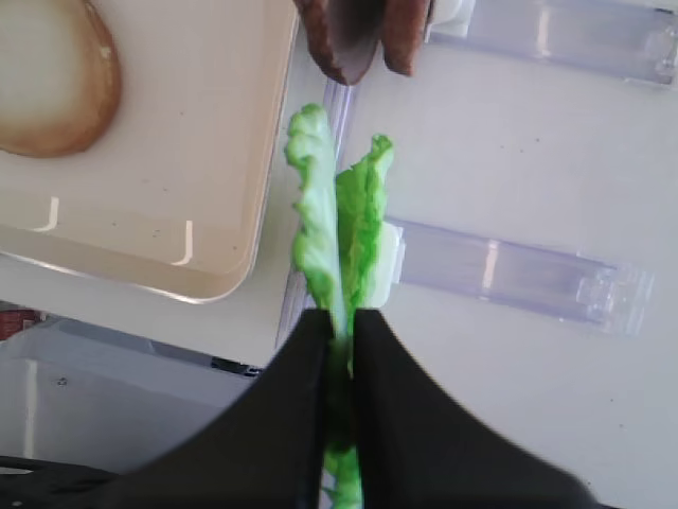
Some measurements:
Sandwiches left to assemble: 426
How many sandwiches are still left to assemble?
There are 426 sandwiches left to assemble.
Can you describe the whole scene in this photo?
A dark gripper reaches in from the bottom toward ruffled green lettuce on a white surface. A beige tray holding a round, bun-like item sits to the left, and brown, patty-like pieces are at the top. Clear plastic strips are on the white surface, and part of a grey container shows at the lower left.
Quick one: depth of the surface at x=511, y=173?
approximately 272 mm
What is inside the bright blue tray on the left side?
The tray on the left is beige, not blue, and it holds a round, bun-like item.
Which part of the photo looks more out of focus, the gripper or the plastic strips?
The gripper looks more out of focus.
